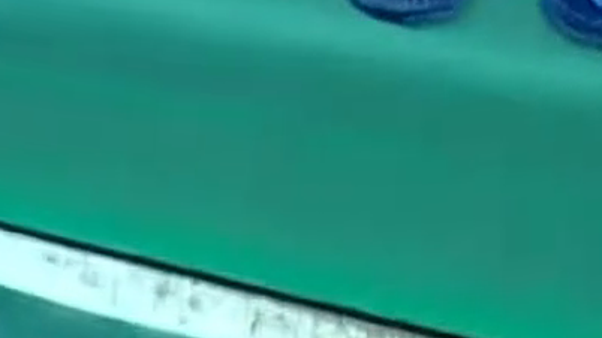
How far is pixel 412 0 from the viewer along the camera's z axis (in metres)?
0.69

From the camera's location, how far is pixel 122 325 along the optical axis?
1.659 feet

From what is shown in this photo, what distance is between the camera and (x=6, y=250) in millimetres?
532

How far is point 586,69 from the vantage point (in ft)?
2.25

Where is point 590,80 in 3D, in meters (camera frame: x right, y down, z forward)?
(0.189, -0.058, 0.687)

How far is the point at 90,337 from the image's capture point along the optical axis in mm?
500

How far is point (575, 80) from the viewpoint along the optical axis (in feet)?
2.25

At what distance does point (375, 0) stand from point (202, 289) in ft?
0.87

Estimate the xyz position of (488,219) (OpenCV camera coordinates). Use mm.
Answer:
(130, 35, 722)

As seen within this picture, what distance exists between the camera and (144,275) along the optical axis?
1.730 ft

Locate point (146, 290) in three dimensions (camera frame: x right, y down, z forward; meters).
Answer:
(-0.079, 0.062, 0.520)

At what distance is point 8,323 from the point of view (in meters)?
0.50
